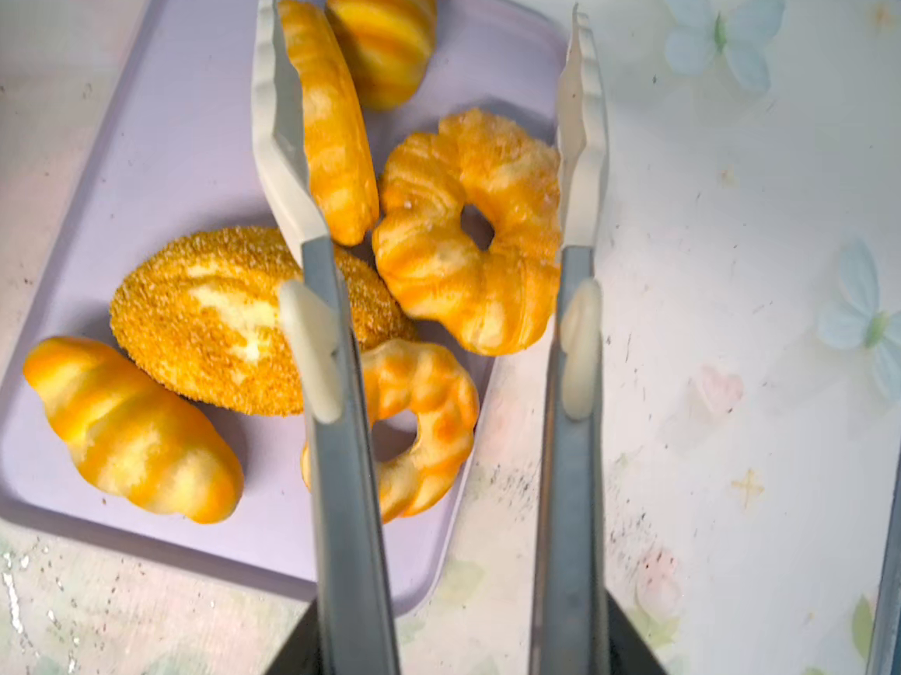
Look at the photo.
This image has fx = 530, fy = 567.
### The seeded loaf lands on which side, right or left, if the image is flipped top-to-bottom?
Left.

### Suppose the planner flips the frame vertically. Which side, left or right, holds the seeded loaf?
Left.

